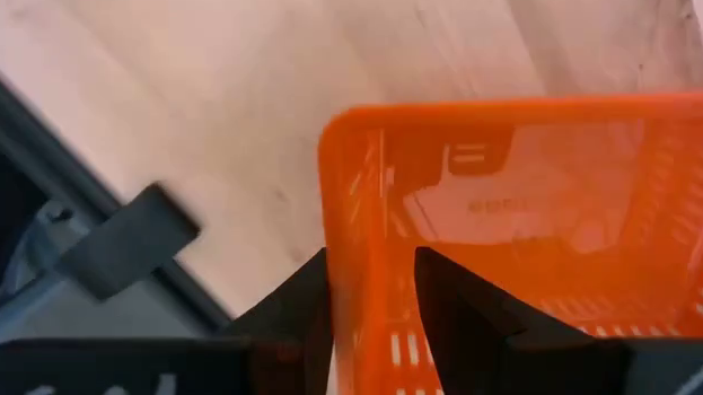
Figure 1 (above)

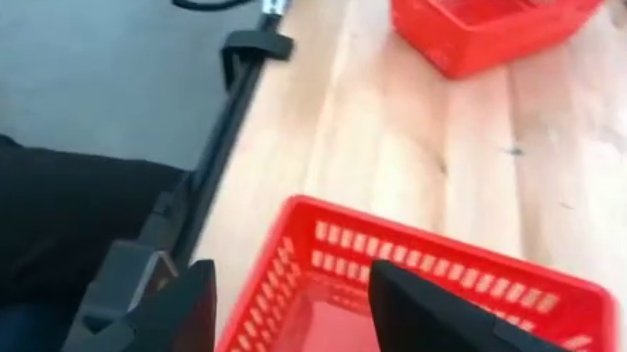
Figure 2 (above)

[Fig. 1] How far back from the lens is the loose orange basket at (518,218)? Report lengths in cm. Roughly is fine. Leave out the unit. 13
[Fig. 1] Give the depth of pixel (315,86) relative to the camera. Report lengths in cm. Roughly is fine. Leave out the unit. 12
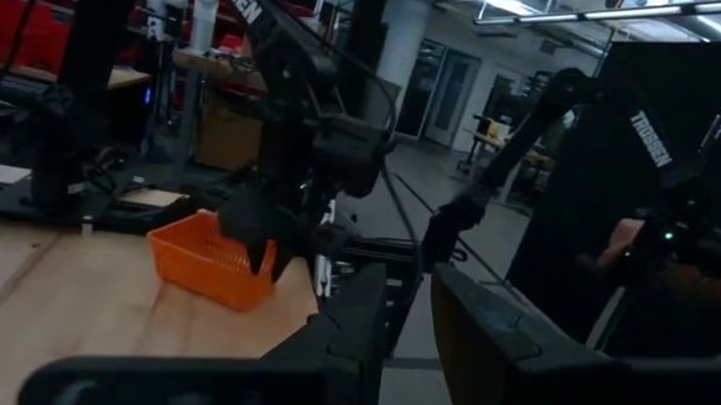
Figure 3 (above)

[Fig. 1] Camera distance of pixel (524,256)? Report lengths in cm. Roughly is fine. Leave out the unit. 14
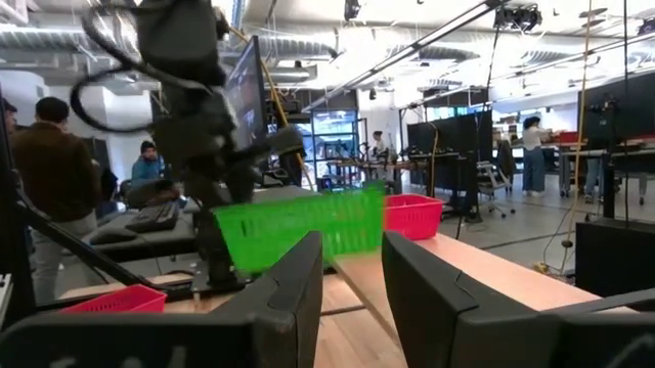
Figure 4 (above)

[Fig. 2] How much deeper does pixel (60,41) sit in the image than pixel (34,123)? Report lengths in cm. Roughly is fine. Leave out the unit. 25
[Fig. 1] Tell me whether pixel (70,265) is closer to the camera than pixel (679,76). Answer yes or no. No.
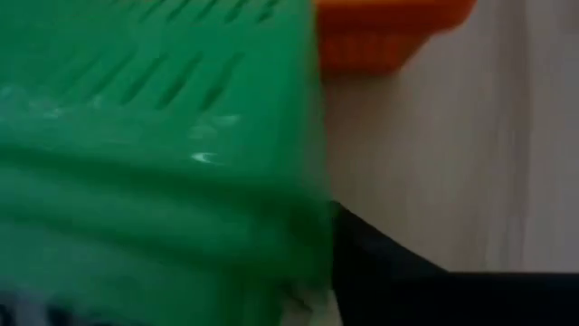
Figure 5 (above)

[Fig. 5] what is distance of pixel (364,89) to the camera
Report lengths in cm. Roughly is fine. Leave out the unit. 29
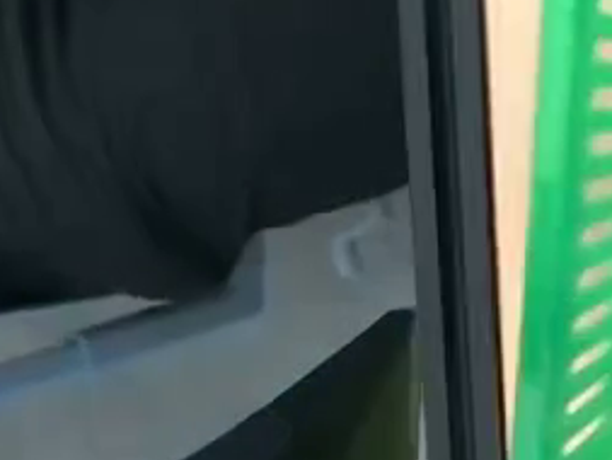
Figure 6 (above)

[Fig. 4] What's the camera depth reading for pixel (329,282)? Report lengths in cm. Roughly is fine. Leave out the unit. 73
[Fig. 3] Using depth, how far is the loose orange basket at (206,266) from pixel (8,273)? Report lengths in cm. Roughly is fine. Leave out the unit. 21
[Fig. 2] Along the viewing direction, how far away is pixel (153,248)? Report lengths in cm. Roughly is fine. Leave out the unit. 22
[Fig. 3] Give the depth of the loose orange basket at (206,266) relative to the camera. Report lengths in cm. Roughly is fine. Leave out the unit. 50
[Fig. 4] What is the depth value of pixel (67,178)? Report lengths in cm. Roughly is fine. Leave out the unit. 200
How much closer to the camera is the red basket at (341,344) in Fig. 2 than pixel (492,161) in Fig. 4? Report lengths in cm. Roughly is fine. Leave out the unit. 448
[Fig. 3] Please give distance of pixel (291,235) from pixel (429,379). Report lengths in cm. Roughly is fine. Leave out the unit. 175
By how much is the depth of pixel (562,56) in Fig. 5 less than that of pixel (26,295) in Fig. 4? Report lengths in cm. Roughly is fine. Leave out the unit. 36
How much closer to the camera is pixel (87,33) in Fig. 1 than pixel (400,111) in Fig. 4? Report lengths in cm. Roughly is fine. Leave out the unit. 515
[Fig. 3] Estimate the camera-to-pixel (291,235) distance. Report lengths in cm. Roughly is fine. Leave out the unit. 43
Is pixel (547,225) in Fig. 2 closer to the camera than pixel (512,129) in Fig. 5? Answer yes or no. No.
